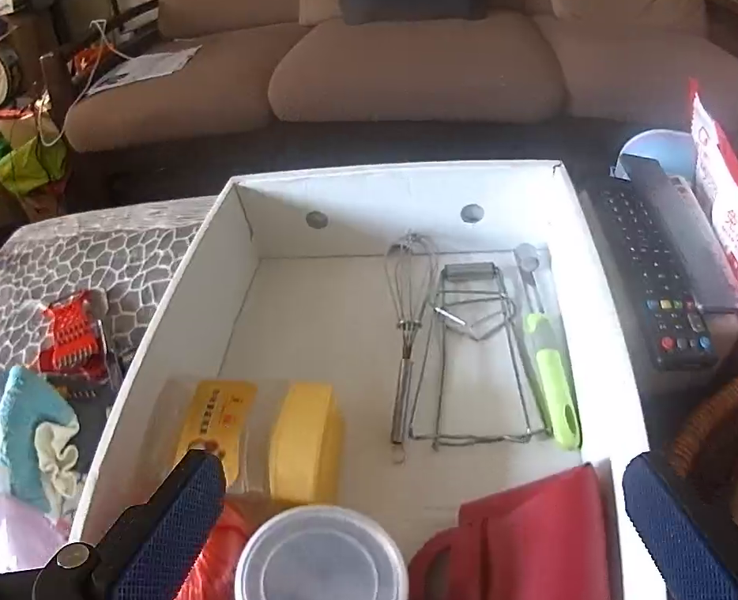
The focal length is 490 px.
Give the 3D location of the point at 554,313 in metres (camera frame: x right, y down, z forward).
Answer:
(0.158, 0.011, 0.395)

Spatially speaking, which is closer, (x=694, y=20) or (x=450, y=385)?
(x=450, y=385)

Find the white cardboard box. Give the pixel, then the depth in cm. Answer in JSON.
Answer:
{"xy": [601, 291], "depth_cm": 28.3}

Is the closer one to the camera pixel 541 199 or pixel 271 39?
pixel 541 199

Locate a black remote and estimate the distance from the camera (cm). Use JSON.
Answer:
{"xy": [653, 279], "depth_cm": 28.1}

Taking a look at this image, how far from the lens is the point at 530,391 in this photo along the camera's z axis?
0.353 meters

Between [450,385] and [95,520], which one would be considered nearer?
[95,520]

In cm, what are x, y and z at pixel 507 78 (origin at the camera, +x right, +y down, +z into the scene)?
(27.5, -45.9, 90.0)

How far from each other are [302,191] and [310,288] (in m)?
0.093

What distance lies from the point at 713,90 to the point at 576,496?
3.507 ft

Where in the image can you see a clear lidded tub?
(321, 583)

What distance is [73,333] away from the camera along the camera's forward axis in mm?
435

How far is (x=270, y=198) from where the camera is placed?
44.8cm

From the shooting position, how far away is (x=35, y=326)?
0.490 m

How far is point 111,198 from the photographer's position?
1213mm

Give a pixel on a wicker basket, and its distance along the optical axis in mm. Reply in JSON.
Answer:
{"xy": [712, 417], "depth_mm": 250}

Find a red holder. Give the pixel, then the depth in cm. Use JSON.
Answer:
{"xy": [538, 556], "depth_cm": 21.7}

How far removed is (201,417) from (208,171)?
923mm

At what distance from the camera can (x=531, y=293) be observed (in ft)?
1.363

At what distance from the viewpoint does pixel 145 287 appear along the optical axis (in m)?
0.507

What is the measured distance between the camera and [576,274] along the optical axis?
0.335 m

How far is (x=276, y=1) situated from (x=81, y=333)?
122.4 centimetres

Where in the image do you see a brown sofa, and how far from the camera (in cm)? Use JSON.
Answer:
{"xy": [419, 46], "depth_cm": 97.0}
